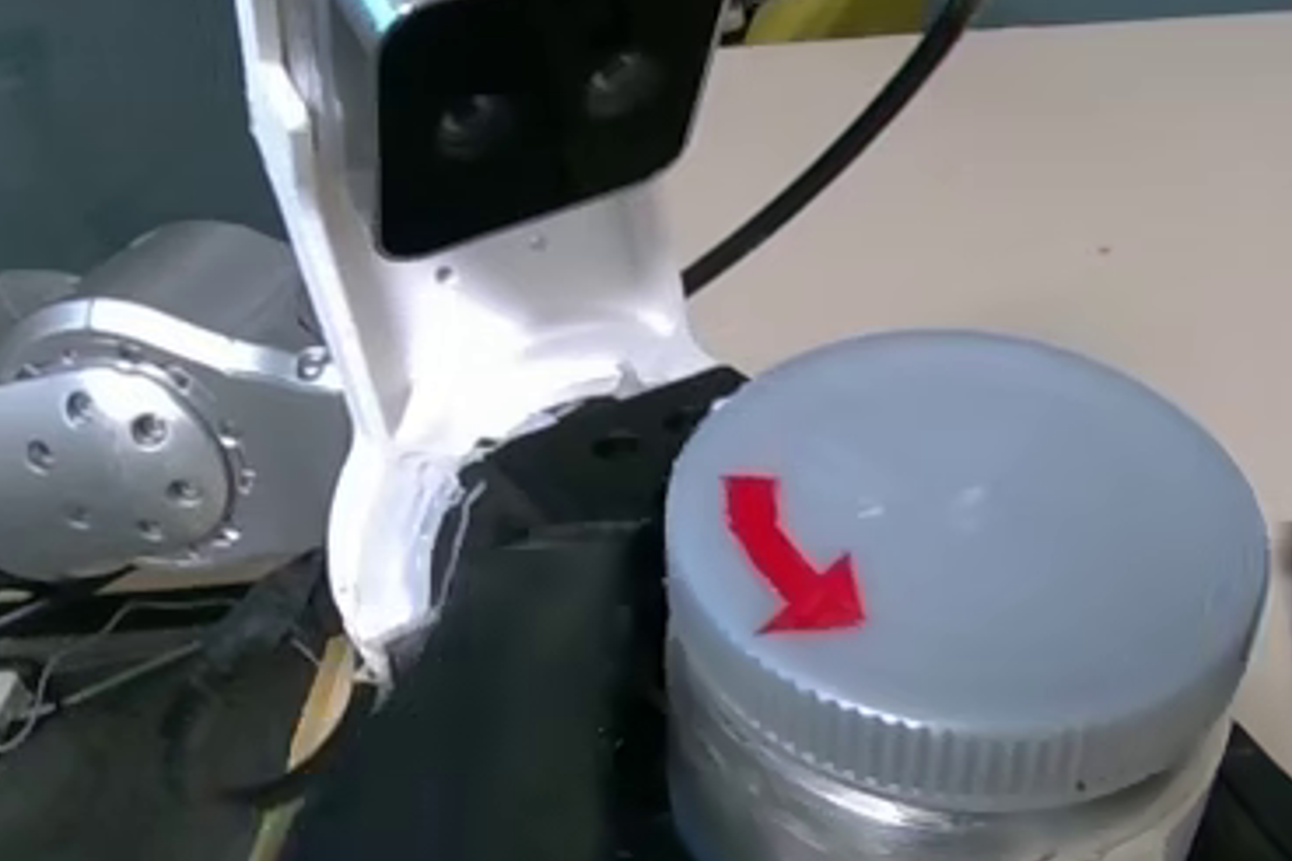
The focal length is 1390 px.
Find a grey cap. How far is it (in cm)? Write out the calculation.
Position in the image: (971, 572)
Edge pixels: (669, 490), (1248, 644)
Size in the image = sqrt((1248 - 669)**2 + (644 - 490)**2) = 599 px
Physical size ~ 5.2 cm
Depth = focal length * physical size / size in the image = 1390 * 5.2 / 599 = 12.1 cm
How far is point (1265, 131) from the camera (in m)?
0.62
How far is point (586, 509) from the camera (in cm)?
17.8
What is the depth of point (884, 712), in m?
0.11
